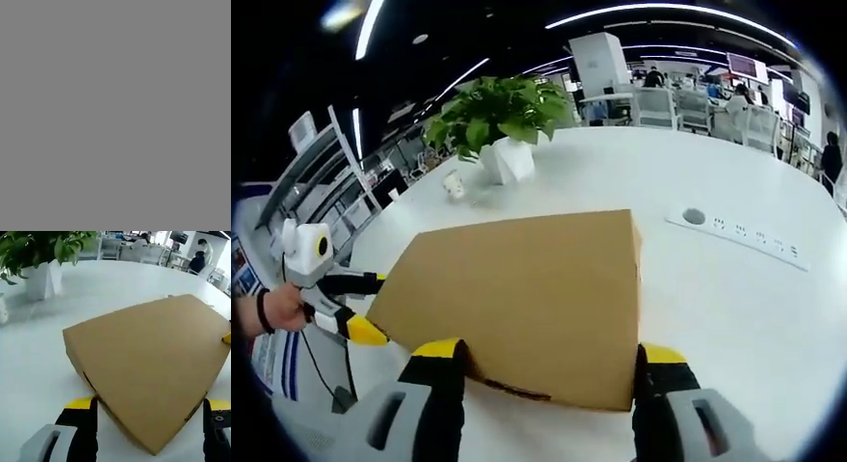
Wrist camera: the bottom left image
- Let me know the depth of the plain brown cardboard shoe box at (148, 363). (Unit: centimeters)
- 11.6cm
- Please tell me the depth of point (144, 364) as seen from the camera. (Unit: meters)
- 0.115m
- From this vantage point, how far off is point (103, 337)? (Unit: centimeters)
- 13.4cm
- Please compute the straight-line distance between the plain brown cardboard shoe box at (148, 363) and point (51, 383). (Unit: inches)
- 6.6in
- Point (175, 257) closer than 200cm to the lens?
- nope
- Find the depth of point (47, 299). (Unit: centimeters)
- 36.2cm
